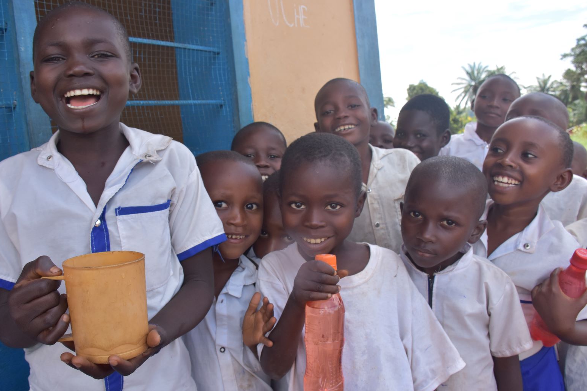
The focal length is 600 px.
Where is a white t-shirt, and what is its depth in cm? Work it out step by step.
Location: (372, 333)
Opposite edges: (266, 257), (441, 382)
Size in the image = √((441 − 266)² + (382 − 257)²) = 215 px
Physical size ≈ 33.6 cm
Distance = focal length × physical size / size in the image = 600 × 33.6 / 215 = 93.8 cm
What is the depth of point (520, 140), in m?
1.160
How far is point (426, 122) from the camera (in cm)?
174.1
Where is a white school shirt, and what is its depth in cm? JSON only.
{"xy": [473, 325], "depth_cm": 99.0}
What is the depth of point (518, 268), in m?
1.083
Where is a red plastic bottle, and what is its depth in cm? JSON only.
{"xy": [324, 346], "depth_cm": 87.1}
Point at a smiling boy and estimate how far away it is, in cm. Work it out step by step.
Location: (376, 161)
Opposite edges: (337, 78), (398, 250)
Size in the image = √((398 − 337)² + (250 − 78)²) = 182 px
Physical size ≈ 41.5 cm
Distance = focal length × physical size / size in the image = 600 × 41.5 / 182 = 136.8 cm
